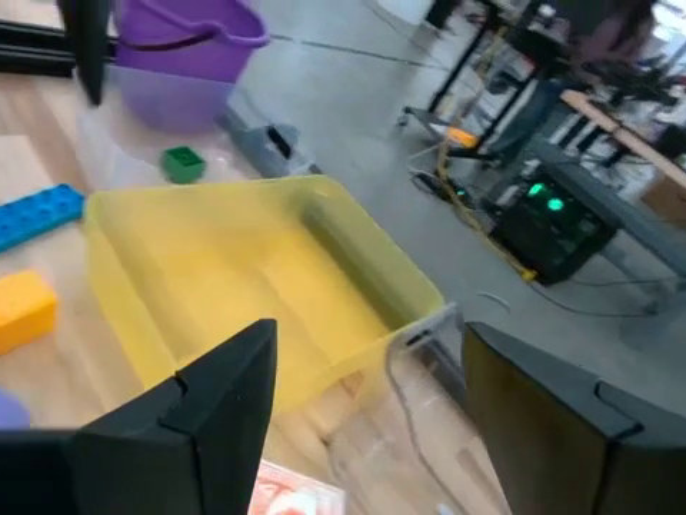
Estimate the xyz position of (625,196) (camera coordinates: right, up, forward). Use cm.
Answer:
(162.6, 35.0, 272.2)

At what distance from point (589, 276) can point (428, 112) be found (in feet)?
5.315

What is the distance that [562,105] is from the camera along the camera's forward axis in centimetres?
274.1

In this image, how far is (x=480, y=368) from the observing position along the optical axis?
96 mm

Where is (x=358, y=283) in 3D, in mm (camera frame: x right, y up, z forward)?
(15, -27, 481)

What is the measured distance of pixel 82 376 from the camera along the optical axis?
29.0 centimetres

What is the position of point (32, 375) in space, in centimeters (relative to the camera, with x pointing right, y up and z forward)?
(-19.0, -7.2, 27.6)

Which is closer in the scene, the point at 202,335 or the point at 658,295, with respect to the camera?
the point at 202,335

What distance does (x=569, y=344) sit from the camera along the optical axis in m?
2.367

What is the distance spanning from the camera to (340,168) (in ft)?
8.478

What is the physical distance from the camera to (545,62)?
116.78 inches

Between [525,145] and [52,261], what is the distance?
307.8cm

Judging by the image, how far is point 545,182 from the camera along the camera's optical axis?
8.642ft

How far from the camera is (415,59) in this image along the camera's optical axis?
4.879m

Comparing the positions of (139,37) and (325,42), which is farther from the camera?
(325,42)

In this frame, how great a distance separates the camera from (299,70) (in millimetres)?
3325

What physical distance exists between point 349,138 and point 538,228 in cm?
123.5

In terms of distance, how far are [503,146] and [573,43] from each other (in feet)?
2.576

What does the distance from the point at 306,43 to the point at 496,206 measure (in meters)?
2.031

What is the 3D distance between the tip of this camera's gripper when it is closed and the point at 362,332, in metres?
0.336

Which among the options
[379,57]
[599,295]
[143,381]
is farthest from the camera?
[379,57]

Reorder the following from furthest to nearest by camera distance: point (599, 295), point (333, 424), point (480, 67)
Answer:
point (480, 67), point (599, 295), point (333, 424)

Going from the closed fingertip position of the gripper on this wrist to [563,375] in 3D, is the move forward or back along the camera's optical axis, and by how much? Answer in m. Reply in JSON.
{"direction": "back", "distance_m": 0.032}

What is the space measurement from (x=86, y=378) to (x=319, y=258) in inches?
9.96

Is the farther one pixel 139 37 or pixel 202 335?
pixel 139 37

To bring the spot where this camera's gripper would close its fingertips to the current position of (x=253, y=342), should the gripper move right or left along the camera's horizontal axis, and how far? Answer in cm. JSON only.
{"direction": "left", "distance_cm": 2.4}

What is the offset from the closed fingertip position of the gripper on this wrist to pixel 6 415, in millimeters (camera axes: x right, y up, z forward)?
(-147, -47, 79)
